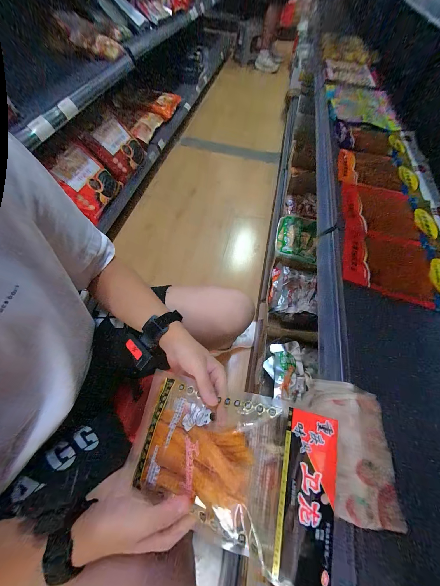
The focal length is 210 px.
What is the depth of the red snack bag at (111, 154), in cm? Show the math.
Endpoints: (83, 131), (128, 179)
Physical size ≈ 31.0 cm
Apparent size = √((128 - 83)² + (179 - 131)²) = 66 px
Distance from the camera = focal length · physical size / apparent size = 210 · 31.0 / 66 = 98.6 cm
